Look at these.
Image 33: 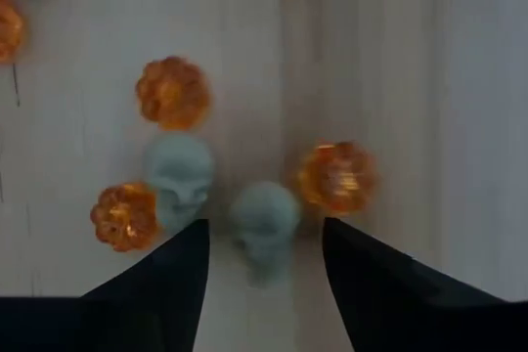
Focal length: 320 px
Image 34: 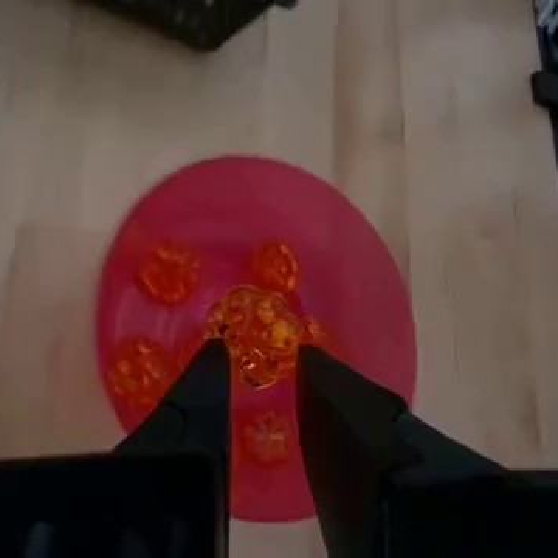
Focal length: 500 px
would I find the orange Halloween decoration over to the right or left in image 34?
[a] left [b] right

[a] left

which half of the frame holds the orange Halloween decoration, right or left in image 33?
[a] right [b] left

[b] left

